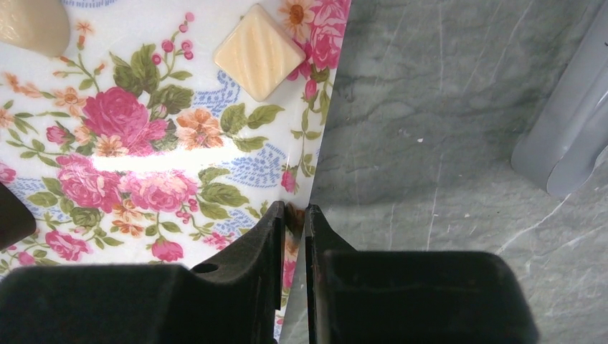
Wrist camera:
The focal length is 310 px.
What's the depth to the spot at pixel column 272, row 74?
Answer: 0.12 m
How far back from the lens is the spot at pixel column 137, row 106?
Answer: 0.13 m
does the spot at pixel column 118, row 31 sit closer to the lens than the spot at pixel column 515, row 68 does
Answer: Yes
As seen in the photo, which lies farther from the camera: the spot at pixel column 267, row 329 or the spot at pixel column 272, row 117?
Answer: The spot at pixel column 272, row 117
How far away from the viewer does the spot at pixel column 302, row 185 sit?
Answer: 0.14 m
